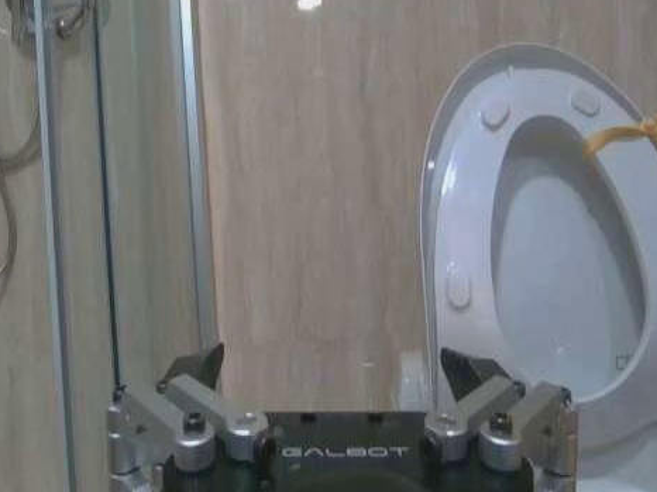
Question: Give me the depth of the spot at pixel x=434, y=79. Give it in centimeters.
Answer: 92.8 cm

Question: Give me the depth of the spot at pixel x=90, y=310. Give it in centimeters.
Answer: 49.3 cm

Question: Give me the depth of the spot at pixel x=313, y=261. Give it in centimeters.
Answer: 91.0 cm

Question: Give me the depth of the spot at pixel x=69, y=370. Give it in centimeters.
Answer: 45.7 cm

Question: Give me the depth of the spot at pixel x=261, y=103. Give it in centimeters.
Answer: 92.2 cm

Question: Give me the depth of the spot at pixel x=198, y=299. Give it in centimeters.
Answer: 86.0 cm

